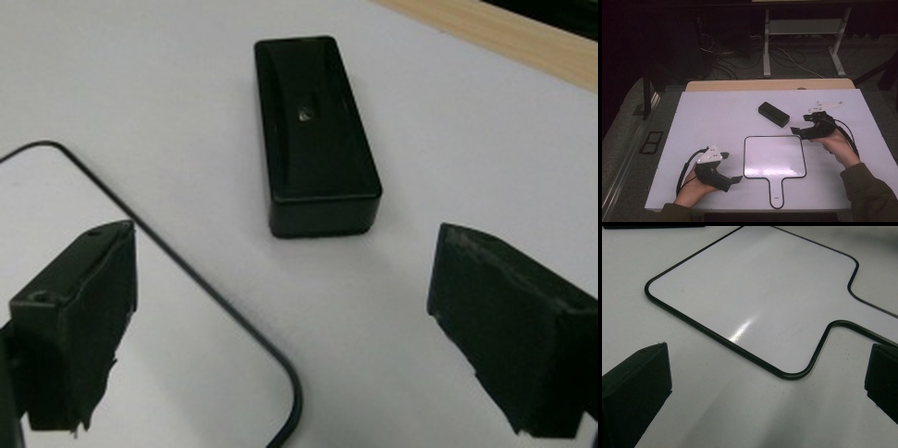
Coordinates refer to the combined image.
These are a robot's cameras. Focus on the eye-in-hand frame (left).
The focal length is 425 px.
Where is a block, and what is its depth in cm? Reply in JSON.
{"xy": [316, 134], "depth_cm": 20.4}
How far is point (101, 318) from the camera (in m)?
0.08
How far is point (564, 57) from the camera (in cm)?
31.1
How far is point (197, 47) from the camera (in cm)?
30.0
